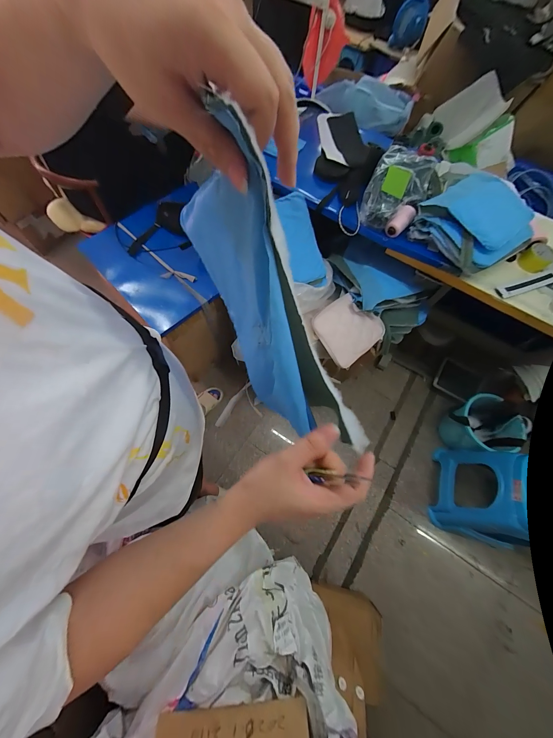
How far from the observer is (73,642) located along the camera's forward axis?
24.3cm

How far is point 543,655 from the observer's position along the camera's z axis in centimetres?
102.3

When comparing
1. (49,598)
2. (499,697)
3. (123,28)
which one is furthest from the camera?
(499,697)

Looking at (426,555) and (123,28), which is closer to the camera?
(123,28)

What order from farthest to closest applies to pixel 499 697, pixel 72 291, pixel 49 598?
pixel 499 697 → pixel 72 291 → pixel 49 598

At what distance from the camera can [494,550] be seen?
1126 mm

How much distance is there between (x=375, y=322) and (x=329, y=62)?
1.102 metres

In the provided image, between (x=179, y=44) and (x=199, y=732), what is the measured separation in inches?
38.29

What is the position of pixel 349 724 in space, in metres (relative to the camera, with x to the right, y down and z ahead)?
(0.168, 0.818, 0.619)

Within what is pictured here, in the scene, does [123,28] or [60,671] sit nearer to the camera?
[123,28]

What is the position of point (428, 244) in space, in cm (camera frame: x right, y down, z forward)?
(51.0, -41.8, 89.8)

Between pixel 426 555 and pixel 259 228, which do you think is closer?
pixel 259 228

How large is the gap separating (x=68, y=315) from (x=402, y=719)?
1.554 m

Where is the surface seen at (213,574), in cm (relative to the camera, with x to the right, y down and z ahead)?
(-15.8, 51.4, 67.2)

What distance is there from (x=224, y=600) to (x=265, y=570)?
0.393 feet

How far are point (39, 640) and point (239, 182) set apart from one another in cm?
39.5

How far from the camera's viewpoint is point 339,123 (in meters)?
1.112

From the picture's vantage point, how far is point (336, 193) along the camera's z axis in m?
0.964

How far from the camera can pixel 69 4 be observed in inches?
6.06

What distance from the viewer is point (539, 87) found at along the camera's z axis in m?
1.242

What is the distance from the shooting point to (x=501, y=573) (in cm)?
110.0

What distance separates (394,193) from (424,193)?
0.111 m

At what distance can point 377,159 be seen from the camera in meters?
0.936
